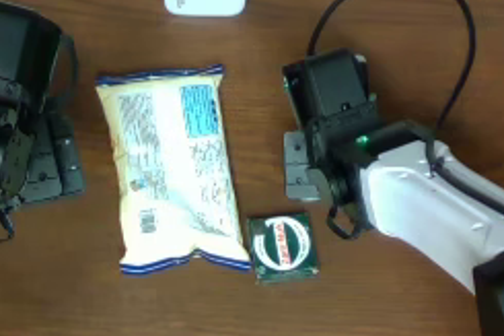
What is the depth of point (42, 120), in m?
0.713
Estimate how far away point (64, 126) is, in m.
0.742
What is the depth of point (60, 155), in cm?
73.5
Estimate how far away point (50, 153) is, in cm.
71.4
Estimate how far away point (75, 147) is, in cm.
73.6
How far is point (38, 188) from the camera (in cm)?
71.2
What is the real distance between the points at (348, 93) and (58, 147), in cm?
23.3
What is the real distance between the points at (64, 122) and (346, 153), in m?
0.221
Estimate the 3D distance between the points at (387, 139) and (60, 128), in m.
0.252
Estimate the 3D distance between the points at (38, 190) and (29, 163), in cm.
2.1
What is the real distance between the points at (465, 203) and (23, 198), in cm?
32.1
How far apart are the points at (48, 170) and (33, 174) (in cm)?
1.1
